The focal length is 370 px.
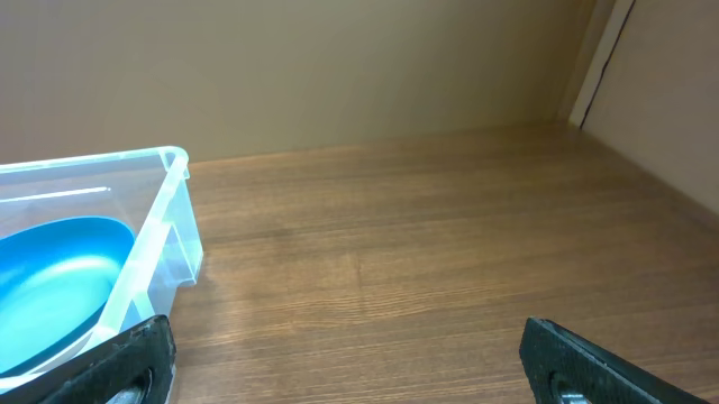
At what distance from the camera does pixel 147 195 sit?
0.428 metres

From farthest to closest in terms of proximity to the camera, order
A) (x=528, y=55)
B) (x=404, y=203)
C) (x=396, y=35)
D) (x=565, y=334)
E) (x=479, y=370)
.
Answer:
(x=528, y=55), (x=396, y=35), (x=404, y=203), (x=479, y=370), (x=565, y=334)

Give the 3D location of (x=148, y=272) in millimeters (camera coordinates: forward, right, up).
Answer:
(295, -169, -58)

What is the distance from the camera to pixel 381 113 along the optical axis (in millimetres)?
659

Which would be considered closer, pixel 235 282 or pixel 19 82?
pixel 235 282

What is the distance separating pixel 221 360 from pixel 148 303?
0.091 meters

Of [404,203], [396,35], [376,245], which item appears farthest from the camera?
[396,35]

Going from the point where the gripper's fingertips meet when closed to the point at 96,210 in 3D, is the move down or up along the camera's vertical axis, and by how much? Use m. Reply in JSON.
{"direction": "up", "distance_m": 0.024}

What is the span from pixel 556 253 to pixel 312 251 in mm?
295

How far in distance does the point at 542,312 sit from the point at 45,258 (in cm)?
54.2

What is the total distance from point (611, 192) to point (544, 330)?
1.816 feet

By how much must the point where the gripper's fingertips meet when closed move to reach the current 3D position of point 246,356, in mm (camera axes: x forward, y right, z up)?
(249, -104, -113)

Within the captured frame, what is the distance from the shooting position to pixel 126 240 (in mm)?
387

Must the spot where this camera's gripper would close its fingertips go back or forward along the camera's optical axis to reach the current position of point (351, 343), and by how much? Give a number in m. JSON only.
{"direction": "forward", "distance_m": 0.255}

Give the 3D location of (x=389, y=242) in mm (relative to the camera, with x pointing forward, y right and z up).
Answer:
(461, 42, -53)

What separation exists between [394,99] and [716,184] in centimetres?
47.3

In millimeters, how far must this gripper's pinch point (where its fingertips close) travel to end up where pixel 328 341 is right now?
279

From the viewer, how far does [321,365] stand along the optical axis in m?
0.334

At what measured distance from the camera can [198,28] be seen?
20.80 inches

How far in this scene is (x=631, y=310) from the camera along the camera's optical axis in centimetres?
36.6

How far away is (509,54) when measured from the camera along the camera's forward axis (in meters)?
0.632

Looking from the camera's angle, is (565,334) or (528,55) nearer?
(565,334)

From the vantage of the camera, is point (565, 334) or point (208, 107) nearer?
point (565, 334)

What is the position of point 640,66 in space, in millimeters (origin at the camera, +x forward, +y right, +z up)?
(578, 456, 215)

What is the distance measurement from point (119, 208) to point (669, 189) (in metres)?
0.748

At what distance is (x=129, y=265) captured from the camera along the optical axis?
10.11 inches

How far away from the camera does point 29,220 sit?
0.419m
